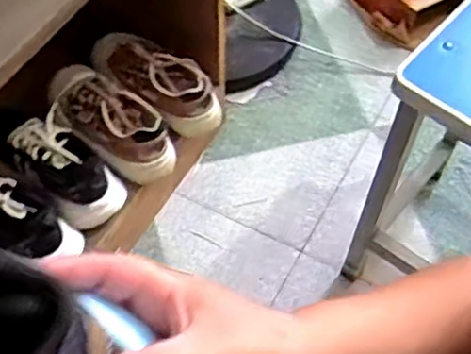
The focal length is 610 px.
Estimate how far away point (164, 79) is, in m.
0.911
